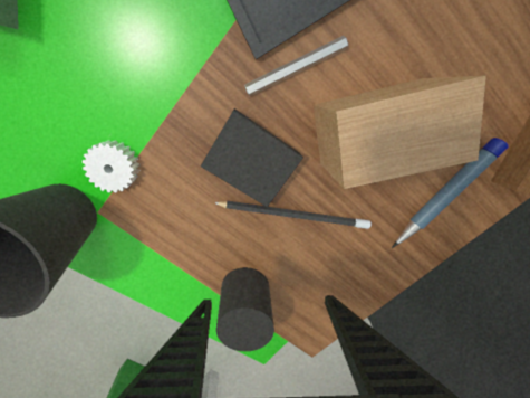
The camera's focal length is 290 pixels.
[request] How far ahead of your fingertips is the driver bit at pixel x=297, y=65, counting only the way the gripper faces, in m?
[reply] around 0.108 m
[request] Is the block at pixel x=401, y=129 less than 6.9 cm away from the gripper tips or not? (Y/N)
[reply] N
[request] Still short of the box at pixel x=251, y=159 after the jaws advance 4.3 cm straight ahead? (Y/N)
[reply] Y
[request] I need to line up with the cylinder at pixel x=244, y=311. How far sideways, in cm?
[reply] 1.2 cm left
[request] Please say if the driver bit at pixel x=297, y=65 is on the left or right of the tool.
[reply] right
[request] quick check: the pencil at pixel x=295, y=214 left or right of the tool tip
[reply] right
